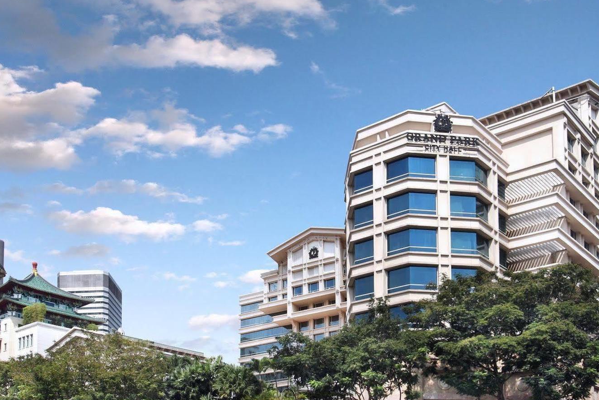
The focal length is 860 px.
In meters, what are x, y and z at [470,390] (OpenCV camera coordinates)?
(11.17, 12.45, 55.67)

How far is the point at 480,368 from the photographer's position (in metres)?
55.5

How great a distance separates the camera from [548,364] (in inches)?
2080

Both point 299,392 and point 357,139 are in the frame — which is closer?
point 299,392

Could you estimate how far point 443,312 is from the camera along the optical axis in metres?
57.3

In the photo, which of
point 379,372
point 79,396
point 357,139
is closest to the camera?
point 379,372

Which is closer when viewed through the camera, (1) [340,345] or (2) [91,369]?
(1) [340,345]

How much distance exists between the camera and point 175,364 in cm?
7684

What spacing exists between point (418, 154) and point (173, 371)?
2838cm

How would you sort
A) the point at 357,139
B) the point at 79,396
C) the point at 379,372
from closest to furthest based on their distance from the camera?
the point at 379,372 → the point at 79,396 → the point at 357,139

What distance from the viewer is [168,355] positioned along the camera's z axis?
7955 cm

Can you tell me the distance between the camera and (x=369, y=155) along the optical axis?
74143mm

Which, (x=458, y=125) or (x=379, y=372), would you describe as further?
(x=458, y=125)

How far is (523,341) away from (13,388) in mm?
44431

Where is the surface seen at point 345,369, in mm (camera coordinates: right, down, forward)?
(2949, 10866, 55236)

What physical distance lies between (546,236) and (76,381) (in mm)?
40276

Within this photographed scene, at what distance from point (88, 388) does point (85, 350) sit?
11.6 ft

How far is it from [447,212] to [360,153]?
390 inches

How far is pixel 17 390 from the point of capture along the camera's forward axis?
7350 centimetres

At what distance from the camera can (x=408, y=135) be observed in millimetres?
71510

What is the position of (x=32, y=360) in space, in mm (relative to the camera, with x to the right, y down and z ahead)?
(-23549, 14209, 77468)

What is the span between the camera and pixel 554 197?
72.5 metres

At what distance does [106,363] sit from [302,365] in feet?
66.9
